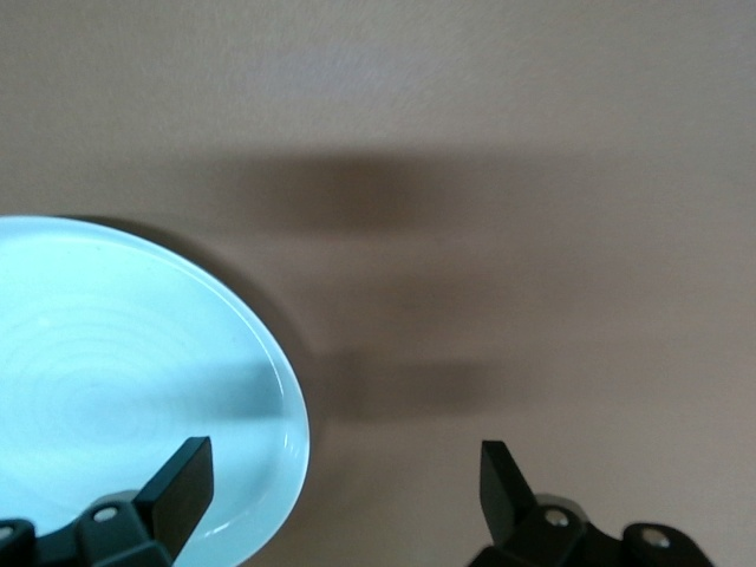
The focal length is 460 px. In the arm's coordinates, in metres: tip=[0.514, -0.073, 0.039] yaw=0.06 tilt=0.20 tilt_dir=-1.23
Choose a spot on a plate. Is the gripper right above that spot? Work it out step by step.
Plate: at (132, 354)
Going straight down, the gripper lands at: (350, 386)
Offset right in the image ≈ -0.092 m
Offset up in the image ≈ 0.021 m
Image right, in the arm's axes = (cos(yaw), sin(yaw)) = (cos(0.06), sin(0.06)) = (0.998, 0.060)
Image up, in the arm's axes = (-sin(yaw), cos(yaw)) = (-0.060, 0.998)
Move = offset right · image right + offset up · image up = -0.092 · (0.998, 0.060) + 0.021 · (-0.060, 0.998) = (-0.093, 0.015) m
New position = tip + move = (0.514, -0.073) + (-0.093, 0.015) = (0.421, -0.058) m
Length of the move = √((-0.093)² + 0.015²) = 0.094 m
Lined up (within 0.02 m)? 0.094 ≥ 0.02, so no
